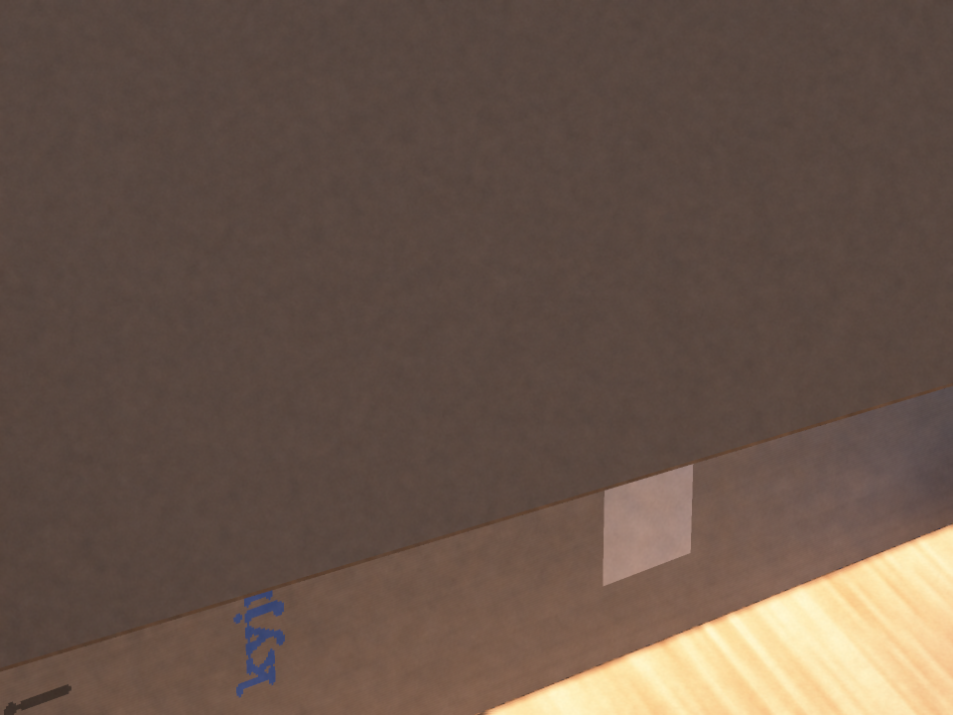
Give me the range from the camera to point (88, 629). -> 27.0 cm
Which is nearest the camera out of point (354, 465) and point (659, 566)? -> point (354, 465)
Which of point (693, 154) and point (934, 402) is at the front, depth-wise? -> point (693, 154)
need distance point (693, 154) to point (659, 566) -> 18.0 cm
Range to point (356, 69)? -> 26.6 cm
